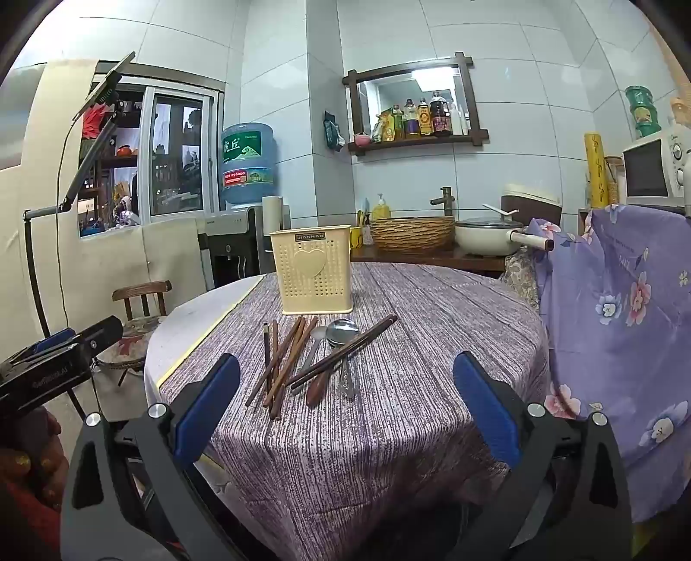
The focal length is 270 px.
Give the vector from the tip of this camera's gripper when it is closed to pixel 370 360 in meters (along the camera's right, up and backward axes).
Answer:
(0.029, -0.065, -0.190)

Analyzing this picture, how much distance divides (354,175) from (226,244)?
0.830 meters

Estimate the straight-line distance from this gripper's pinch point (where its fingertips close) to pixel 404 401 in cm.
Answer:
14.5

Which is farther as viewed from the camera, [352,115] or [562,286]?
[352,115]

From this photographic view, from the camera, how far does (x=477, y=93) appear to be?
1.036 meters

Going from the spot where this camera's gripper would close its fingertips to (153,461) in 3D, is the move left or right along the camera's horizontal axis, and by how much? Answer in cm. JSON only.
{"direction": "left", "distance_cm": 5.2}

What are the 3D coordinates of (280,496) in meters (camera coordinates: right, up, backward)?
(-0.065, -0.216, -0.191)

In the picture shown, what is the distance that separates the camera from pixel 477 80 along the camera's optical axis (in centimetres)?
100.7

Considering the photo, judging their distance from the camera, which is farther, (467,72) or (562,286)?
(467,72)

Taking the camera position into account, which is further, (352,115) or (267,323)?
(352,115)

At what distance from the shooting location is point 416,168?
1311 millimetres

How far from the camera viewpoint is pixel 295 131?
1.133m

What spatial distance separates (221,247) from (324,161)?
64.4 centimetres

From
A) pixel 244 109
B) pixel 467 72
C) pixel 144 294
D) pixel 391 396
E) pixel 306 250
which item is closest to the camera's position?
pixel 391 396

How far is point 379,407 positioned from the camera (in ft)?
0.756

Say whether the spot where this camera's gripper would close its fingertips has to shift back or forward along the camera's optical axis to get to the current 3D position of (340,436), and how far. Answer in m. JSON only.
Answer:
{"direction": "forward", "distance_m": 0.067}

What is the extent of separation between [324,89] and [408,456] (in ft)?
4.982

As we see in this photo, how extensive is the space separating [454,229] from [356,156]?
2.462 ft

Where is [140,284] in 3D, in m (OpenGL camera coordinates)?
(-0.790, -0.023, -0.797)

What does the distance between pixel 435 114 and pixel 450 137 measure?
144 mm

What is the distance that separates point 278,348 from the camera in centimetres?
36.2

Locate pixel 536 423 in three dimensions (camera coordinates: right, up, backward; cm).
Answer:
(5.8, -4.4, -5.7)

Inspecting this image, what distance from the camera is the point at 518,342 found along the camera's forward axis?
30.2cm

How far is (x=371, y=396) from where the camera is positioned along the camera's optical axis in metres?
0.248

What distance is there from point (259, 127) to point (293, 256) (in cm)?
92.1

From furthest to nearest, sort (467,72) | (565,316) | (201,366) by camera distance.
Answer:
1. (467,72)
2. (565,316)
3. (201,366)

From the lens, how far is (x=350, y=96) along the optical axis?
132.3 cm
